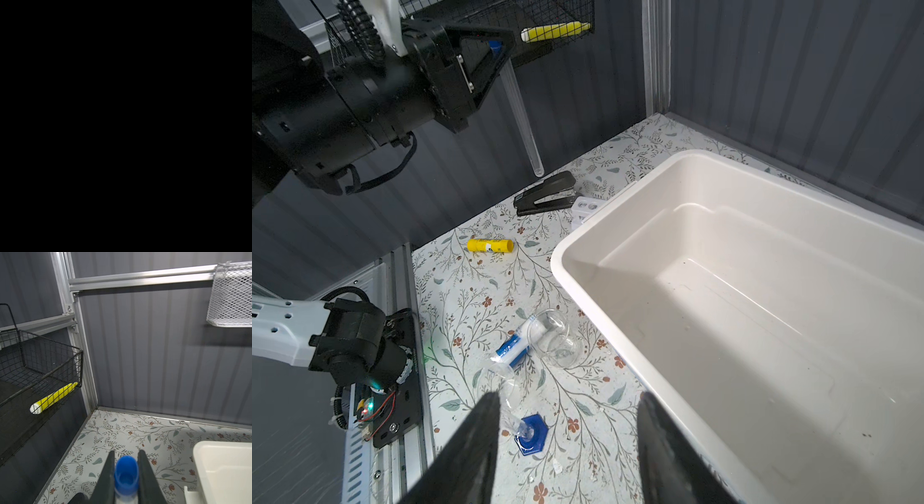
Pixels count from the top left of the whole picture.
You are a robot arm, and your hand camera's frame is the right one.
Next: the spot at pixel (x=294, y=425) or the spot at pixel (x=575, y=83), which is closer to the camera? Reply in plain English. The spot at pixel (x=294, y=425) is the nearer one.
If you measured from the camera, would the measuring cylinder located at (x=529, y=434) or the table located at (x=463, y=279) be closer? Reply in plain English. The measuring cylinder is closer.
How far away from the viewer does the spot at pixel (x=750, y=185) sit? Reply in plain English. Somewhere near 31.9 cm.
